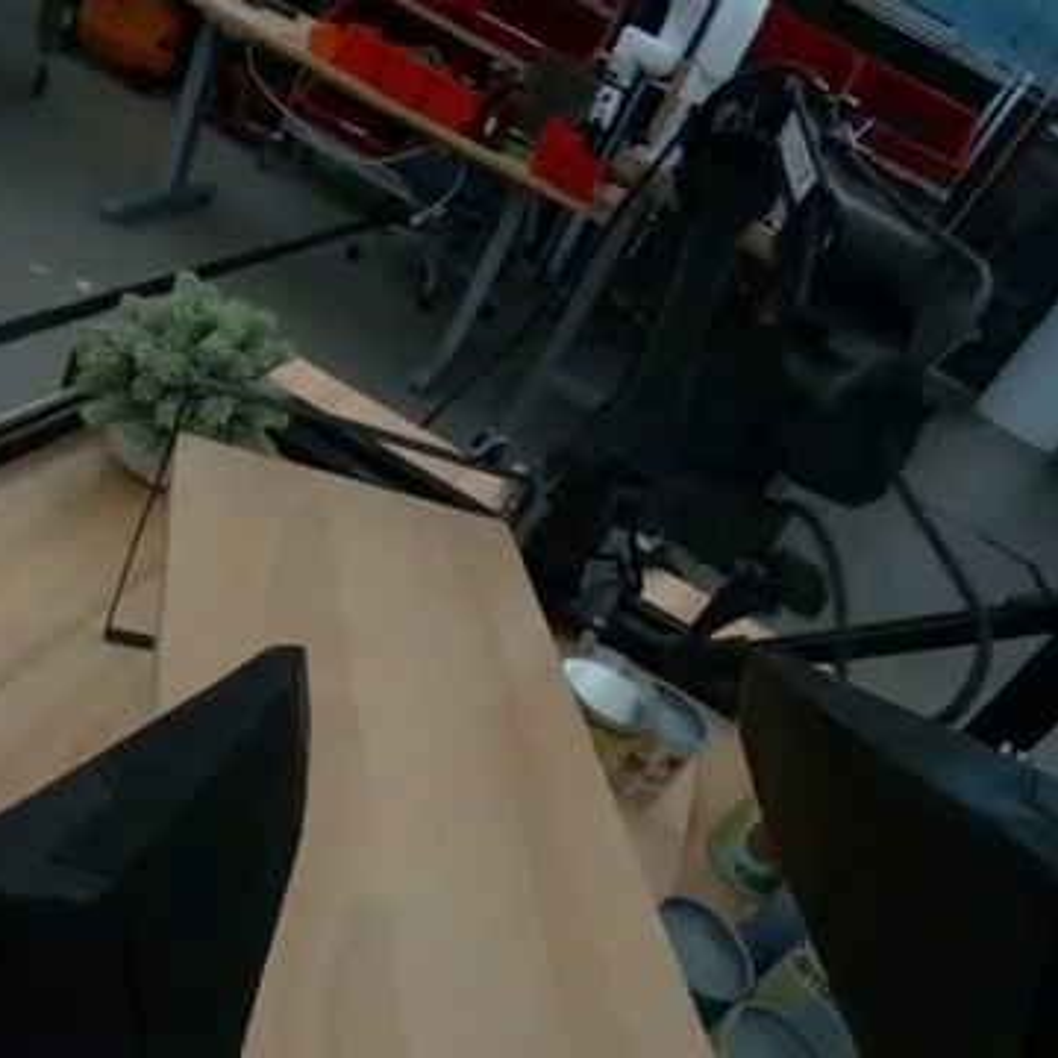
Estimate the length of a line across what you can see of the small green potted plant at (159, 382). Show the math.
True span: about 14.5 cm
Opposite edges: (84, 409), (281, 340)
Apparent span = sqrt((281 - 84)^2 + (409 - 340)^2) = 209 px
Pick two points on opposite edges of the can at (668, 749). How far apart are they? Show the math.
True span: about 7.3 cm
Opposite edges: (654, 800), (684, 698)
Apparent span = sqrt((684 - 654)^2 + (800 - 698)^2) = 106 px
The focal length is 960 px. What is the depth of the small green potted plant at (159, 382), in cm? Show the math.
Depth = focal length * true span / apparent span = 960 * 14.5 / 209 = 66.6 cm
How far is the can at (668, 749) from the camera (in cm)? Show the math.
Depth = focal length * true span / apparent span = 960 * 7.3 / 106 = 66.1 cm
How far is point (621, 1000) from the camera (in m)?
0.329
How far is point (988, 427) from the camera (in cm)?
529.5
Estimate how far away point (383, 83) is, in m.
3.130
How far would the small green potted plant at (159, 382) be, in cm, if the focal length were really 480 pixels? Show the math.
Depth = focal length * true span / apparent span = 480 * 14.5 / 209 = 33.3 cm
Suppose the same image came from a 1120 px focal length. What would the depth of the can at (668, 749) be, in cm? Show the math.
Depth = focal length * true span / apparent span = 1120 * 7.3 / 106 = 77.1 cm
